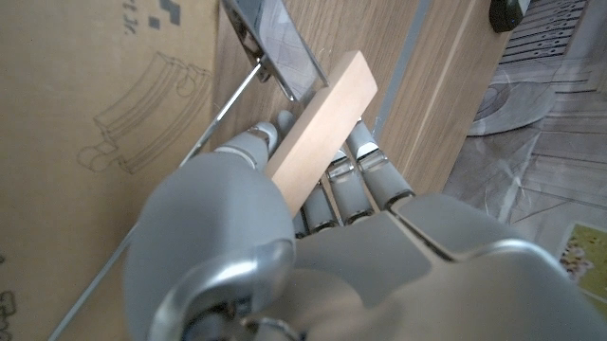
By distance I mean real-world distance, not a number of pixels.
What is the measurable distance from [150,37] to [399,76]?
0.845ft

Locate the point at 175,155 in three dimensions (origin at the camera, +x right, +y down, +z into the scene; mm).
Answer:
(-53, -8, 91)

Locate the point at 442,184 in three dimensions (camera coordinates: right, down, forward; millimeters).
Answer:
(284, 16, 418)

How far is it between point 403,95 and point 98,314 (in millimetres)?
320

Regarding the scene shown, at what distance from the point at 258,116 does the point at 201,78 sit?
0.087m

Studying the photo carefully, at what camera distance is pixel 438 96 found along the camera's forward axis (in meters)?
0.314

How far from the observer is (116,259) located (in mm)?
91

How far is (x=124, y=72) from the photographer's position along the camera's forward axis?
75mm

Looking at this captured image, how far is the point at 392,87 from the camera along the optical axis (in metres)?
0.252

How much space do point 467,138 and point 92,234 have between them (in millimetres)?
537

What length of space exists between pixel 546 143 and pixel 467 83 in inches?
5.43

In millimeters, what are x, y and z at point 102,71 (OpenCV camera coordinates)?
(-67, -33, 72)

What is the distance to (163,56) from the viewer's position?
0.079m

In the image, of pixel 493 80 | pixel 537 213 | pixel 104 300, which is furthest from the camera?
pixel 493 80

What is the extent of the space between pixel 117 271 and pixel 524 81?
568 mm

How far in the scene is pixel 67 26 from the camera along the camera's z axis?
0.215 ft

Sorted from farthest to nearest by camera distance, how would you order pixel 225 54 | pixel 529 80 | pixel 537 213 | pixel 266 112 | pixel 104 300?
pixel 529 80
pixel 537 213
pixel 266 112
pixel 225 54
pixel 104 300

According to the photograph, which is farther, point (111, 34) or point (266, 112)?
point (266, 112)

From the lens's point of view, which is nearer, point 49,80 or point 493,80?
point 49,80

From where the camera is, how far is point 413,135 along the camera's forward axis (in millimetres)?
309

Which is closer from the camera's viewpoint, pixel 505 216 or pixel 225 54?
pixel 225 54

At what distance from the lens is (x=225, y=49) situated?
0.147 m

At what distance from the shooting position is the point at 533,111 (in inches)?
13.45
